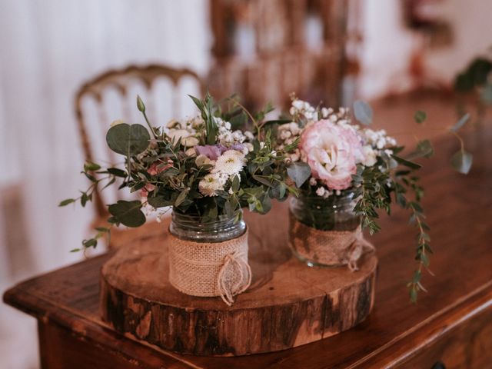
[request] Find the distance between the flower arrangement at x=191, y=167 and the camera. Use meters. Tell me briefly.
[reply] Close to 1.08 metres.
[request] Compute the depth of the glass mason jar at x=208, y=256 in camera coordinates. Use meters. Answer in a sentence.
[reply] It's roughly 1.11 metres from the lens.
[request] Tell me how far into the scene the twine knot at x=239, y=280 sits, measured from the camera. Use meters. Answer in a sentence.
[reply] The camera is 1.13 metres from the twine knot at x=239, y=280.
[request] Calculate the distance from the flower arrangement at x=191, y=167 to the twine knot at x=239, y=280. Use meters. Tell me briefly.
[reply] Roughly 0.15 metres in a straight line.
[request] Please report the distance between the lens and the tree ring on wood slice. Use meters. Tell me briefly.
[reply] 1.10 metres from the camera.
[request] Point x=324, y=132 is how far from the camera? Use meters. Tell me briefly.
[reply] About 1.15 metres.
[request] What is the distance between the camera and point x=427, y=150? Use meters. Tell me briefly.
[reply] Somewhere near 1.23 metres.
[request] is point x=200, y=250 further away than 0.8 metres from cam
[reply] yes
